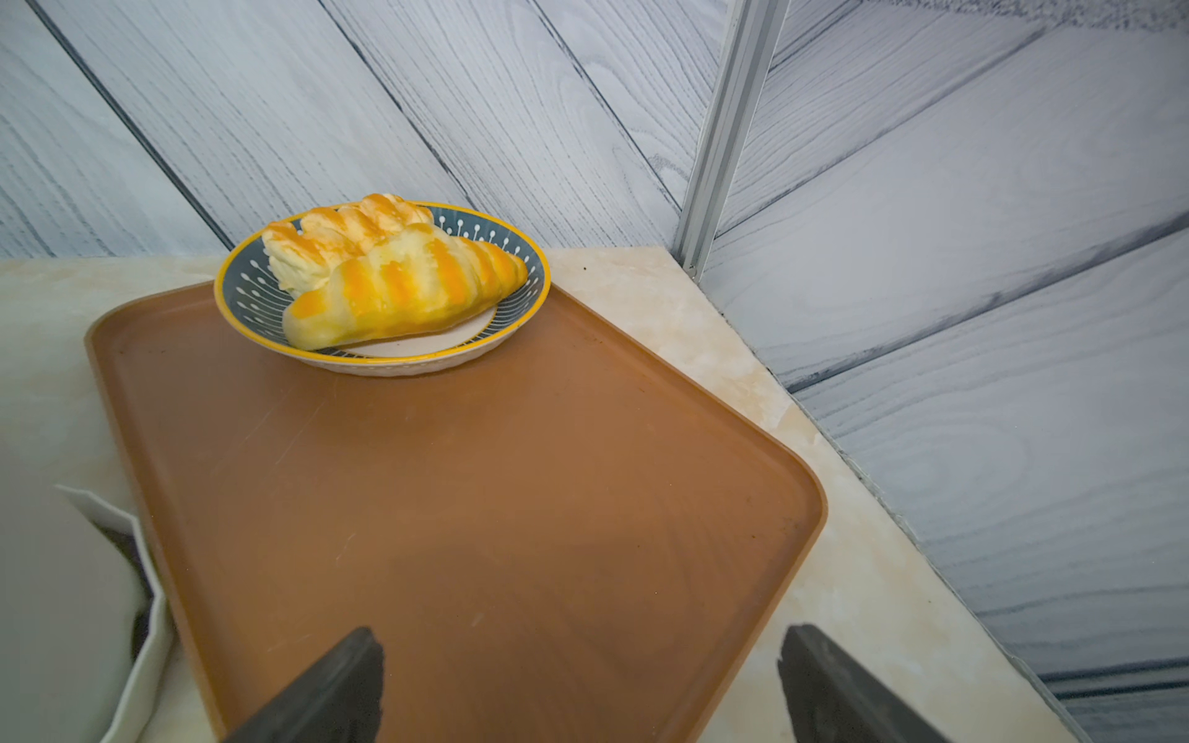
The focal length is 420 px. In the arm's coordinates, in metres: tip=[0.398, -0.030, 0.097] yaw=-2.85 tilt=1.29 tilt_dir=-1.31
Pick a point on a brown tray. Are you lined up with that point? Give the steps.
Brown tray: pixel (534, 509)
Where the gripper would land if it went straight down: (560, 724)
Offset right in the picture ≈ -0.018 m
Offset up in the picture ≈ 0.082 m
Picture right, in the arm's axes = (cos(yaw), sin(yaw)) = (cos(-2.85), sin(-2.85)) = (-0.958, -0.287)
Picture up, in the arm's axes = (-sin(yaw), cos(yaw)) = (0.287, -0.958)
Move = offset right * picture right + offset up * picture up = -0.018 * (-0.958, -0.287) + 0.082 * (0.287, -0.958) = (0.041, -0.073) m
New position = tip + move = (0.398, -0.030) + (0.041, -0.073) = (0.439, -0.103) m
Length of the move = sqrt(0.041^2 + (-0.073)^2) = 0.084 m
Lined up (within 0.02 m)? 0.084 >= 0.02, so no
